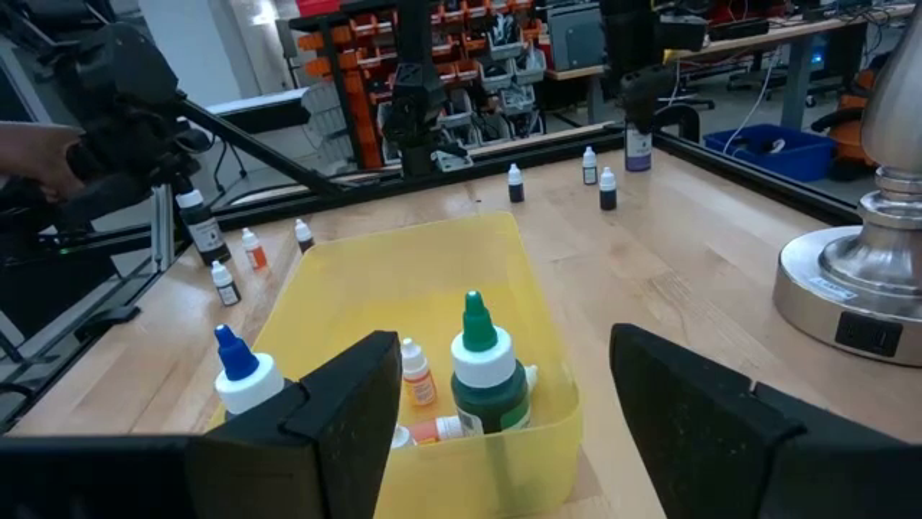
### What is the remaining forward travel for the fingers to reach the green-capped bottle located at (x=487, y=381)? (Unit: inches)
I'd say 2.7 in.

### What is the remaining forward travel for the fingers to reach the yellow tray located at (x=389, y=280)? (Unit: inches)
I'd say 12.0 in.

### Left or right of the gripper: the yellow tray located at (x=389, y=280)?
Hmm, left.

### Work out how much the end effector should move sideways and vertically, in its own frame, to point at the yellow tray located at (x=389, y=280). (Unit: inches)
Move 3.1 in left and 4.4 in down.

